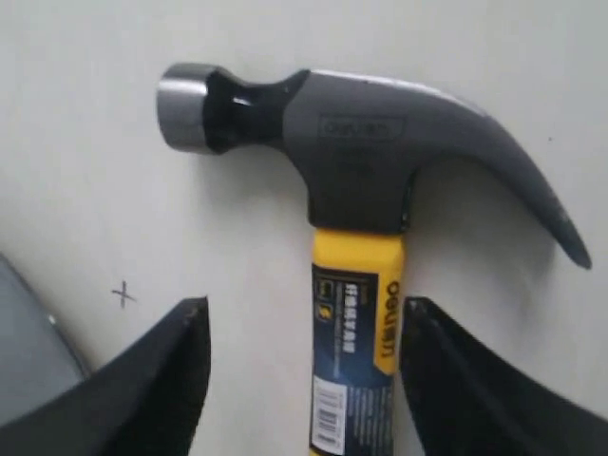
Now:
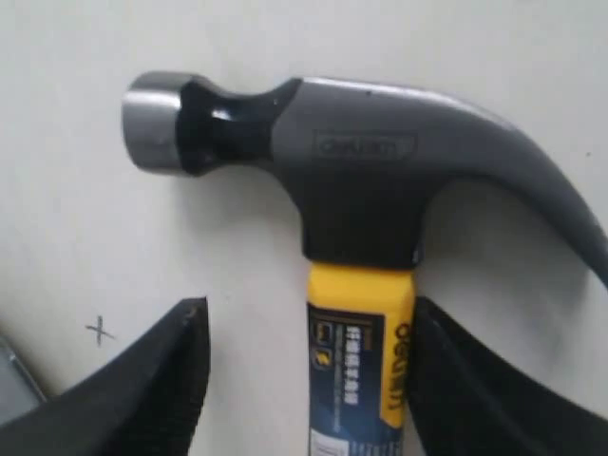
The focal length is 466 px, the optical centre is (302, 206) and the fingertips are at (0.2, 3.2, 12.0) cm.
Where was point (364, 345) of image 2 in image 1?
[360, 300]
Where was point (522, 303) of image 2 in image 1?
[496, 267]
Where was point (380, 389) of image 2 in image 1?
[374, 338]
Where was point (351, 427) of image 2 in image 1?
[348, 373]
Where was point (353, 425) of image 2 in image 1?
[351, 371]
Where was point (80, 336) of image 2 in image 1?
[106, 300]
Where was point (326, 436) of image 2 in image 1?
[327, 382]
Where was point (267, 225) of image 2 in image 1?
[278, 197]
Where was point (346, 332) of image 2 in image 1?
[345, 288]
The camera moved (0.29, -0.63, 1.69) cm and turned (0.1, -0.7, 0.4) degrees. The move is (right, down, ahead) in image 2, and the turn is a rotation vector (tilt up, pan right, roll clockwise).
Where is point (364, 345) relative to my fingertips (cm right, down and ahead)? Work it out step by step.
Same point in image 1: (360, 300)
Lens distortion: small
Corrected for the turn = (360, 300) rotated by (-0.1, 0.7, -0.4) degrees = (366, 301)
Shift in y = 301 - 345 = -44 px
Pixels from centre = 301 - 206 = 95 px
Depth = (focal length × move down - pixels from centre × move ahead) / shift = (466 × (-0.63) - 95 × 1.69) / (-44) = (-293.58 - 160.55) / (-44) = -454.13 / (-44) = 10.3 cm
Right of the camera = (x - centre x) × depth / focal length = (364 - 302) × 10.3 / 466 = 1.4 cm
Down from the camera = (y - centre y) × depth / focal length = (345 - 206) × 10.3 / 466 = 3.1 cm
Offset = (right, down, depth) - fingertips = (1.4, 3.1, 10.3) - (0.2, 3.2, 12.0) = (1.2, -0.1, -1.7) cm
Between the fingers? yes
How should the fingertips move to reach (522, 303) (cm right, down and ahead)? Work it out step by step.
Same point in image 1: (496, 267)
Lens distortion: small
Corrected for the turn = (496, 267) rotated by (-0.1, 0.7, -0.4) degrees = (503, 267)
Shift in y = 267 - 303 = -36 px
Pixels from centre = 267 - 206 = 61 px
Depth = (focal length × move down - pixels from centre × move ahead) / shift = (466 × (-0.63) - 61 × 1.69) / (-36) = (-293.58 - 103.09) / (-36) = -396.67 / (-36) = 11.0 cm
Right of the camera = (x - centre x) × depth / focal length = (522 - 302) × 11.0 / 466 = 5.2 cm
Down from the camera = (y - centre y) × depth / focal length = (303 - 206) × 11.0 / 466 = 2.3 cm
Offset = (right, down, depth) - fingertips = (5.2, 2.3, 11.0) - (0.2, 3.2, 12.0) = (5.0, -0.9, -1.0) cm
Between the fingers? maybe
